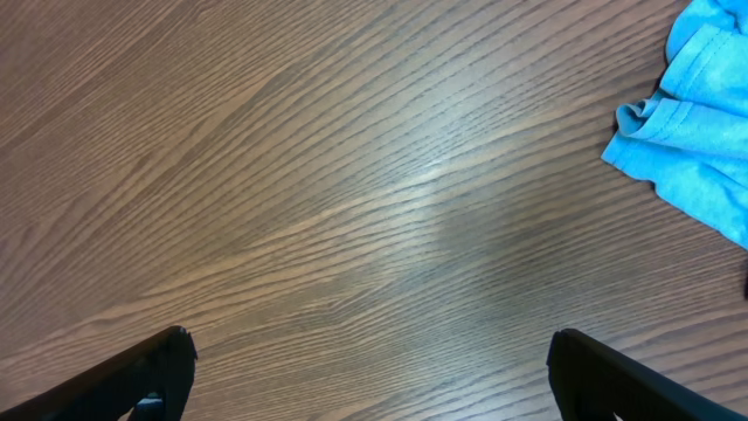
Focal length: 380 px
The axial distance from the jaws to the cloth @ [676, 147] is 0.153 metres.
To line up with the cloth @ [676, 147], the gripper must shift right.
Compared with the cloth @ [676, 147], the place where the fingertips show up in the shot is lower.
